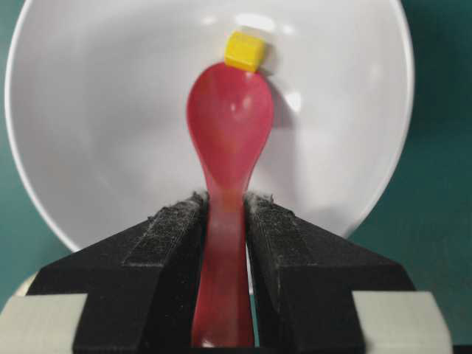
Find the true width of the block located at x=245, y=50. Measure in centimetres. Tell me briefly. The width across the block located at x=245, y=50 works out to 1.8 cm.
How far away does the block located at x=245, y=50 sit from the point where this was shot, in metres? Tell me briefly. The depth of the block located at x=245, y=50 is 0.210 m.
